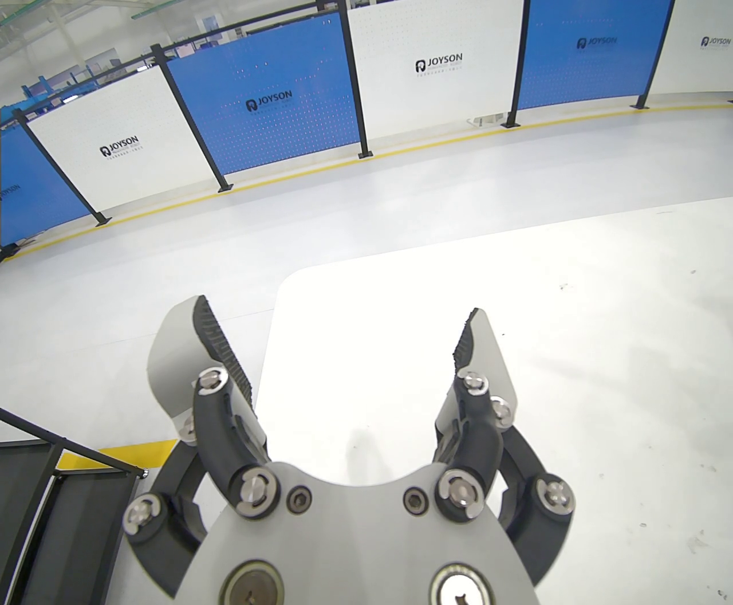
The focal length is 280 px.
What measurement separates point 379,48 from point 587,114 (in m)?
2.107

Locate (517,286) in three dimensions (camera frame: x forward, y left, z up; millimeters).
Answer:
(352, -209, 32)

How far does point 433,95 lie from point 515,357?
9.520 ft

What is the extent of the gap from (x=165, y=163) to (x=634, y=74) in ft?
14.849

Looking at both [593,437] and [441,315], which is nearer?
[593,437]

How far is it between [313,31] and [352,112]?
0.628 metres

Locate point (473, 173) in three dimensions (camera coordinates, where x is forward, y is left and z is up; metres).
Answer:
(2.049, -0.893, 1.038)

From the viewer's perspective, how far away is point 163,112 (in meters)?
2.218

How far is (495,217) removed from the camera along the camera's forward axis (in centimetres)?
164.4

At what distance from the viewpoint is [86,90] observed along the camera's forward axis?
6.856ft

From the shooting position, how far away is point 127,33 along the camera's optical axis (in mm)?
2030

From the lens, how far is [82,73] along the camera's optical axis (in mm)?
2134

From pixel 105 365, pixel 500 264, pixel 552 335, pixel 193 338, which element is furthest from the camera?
pixel 105 365

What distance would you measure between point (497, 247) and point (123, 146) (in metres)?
3.343

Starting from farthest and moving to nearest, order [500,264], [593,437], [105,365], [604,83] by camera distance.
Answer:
[604,83]
[105,365]
[500,264]
[593,437]

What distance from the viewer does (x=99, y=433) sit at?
1.201m

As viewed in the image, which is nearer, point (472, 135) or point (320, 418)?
point (320, 418)

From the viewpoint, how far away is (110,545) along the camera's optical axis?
2.844 ft

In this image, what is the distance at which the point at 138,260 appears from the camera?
209.6 cm

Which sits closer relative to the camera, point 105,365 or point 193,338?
point 193,338

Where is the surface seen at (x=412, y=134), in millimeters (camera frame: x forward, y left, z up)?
(2652, -548, 1736)

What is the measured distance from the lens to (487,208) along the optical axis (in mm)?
1720

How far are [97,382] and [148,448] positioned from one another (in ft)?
1.979
